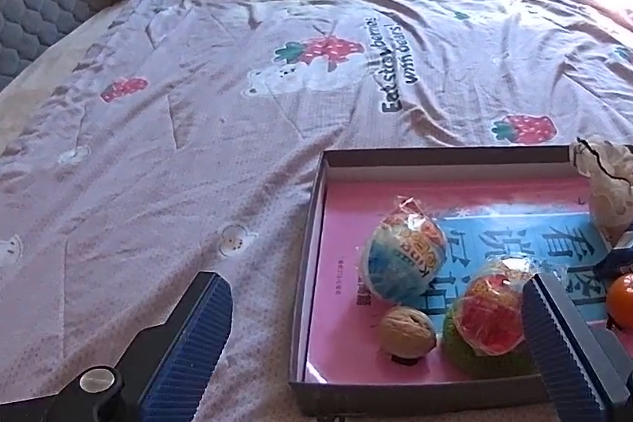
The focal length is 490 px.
To lose sight of the red-and-yellow wrapped sweet as quickly as possible by panning, which way should the camera go, left or right? Answer: Left.
If the image were flipped only top to bottom, which side of the green scrubber would the cream drawstring pouch be on, right or left? Answer: Right.
If the round blue-and-white wrapped snack stays put and the cream drawstring pouch is nudged sideways toward it, is the cream drawstring pouch nudged left or right? Answer: Left.
If the two vertical halves of the frame changed places, would the red-and-yellow wrapped sweet be found to the left of the centre line? Answer: Yes.
Would a gripper nudging the green scrubber straight to the image's closest side edge push it right or left? Answer: Right.
Treating the picture as a map oriented with south at the top, which is further south: the red-and-yellow wrapped sweet or the cream drawstring pouch? Answer: The cream drawstring pouch.
